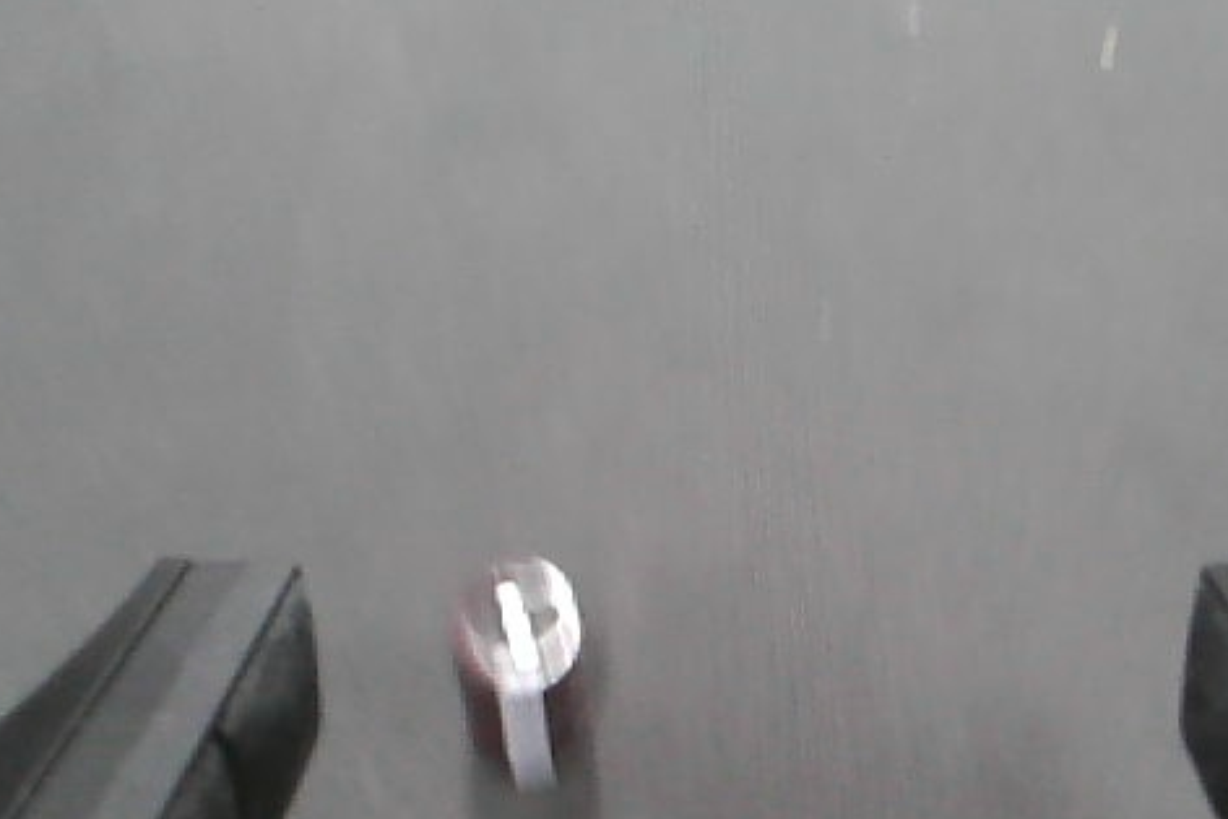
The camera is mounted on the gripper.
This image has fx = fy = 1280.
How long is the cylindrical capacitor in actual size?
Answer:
2.0 in
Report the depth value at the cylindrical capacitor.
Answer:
11.9 in
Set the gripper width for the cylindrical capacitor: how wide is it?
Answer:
1.1 in
